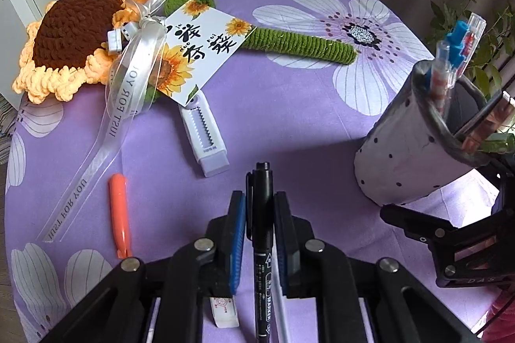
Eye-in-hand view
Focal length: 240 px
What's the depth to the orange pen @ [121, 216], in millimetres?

151 mm

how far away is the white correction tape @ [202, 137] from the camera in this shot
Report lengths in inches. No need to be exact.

7 in

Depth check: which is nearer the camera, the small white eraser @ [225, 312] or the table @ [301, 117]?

the small white eraser

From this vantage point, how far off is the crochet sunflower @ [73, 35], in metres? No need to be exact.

0.17 m

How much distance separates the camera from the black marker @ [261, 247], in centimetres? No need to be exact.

11 cm

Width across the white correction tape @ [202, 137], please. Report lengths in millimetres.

25 mm

